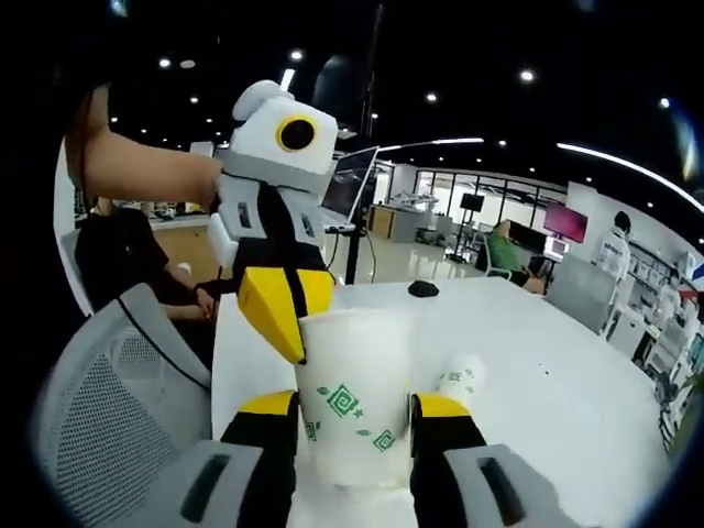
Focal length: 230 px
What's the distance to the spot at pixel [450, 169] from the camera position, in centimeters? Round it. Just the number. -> 487
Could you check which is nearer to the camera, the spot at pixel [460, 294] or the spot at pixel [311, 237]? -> spot at pixel [311, 237]
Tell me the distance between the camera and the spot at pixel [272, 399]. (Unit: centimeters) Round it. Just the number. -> 9
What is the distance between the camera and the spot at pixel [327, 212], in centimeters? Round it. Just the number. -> 79
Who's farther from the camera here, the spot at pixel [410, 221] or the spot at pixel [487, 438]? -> spot at pixel [410, 221]
